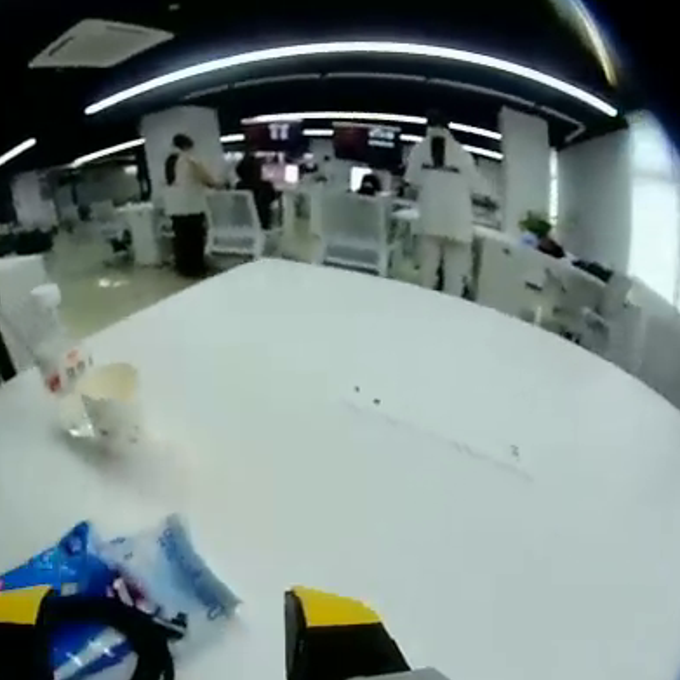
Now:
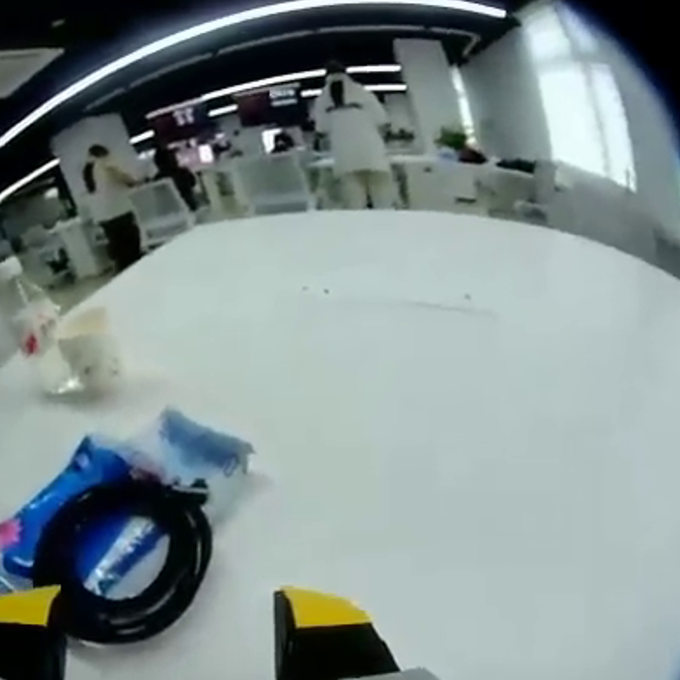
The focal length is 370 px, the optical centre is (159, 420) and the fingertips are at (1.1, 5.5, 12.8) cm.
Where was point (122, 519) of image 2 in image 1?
[97, 625]
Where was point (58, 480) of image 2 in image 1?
[48, 553]
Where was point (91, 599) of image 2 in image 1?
out of view
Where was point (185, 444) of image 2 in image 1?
[180, 567]
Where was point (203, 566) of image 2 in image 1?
out of view
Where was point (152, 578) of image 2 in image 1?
out of view
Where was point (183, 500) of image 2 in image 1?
[160, 630]
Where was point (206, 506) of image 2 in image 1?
[179, 643]
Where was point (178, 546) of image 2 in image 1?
[145, 667]
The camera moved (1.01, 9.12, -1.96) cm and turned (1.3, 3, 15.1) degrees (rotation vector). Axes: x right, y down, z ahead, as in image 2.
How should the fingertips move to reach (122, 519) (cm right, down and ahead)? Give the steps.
In image 1: (97, 625)
Lens distortion: too large to triangulate
Depth: about 24.1 cm
Right of the camera: about -2.5 cm
Down from the camera: about 6.6 cm
From the fingertips = (right, down, depth) - fingertips = (-2.5, 6.6, 24.1) - (1.1, 5.5, 12.8) = (-3.6, 1.1, 11.3) cm
Would closing now pinch that exact spot? no
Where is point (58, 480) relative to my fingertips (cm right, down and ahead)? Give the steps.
In image 1: (48, 553)
Lens distortion: too large to triangulate
Depth: about 29.8 cm
Right of the camera: about -8.5 cm
Down from the camera: about 5.1 cm
From the fingertips = (right, down, depth) - fingertips = (-8.5, 5.1, 29.8) - (1.1, 5.5, 12.8) = (-9.6, -0.4, 17.0) cm
Would closing now pinch that exact spot? no
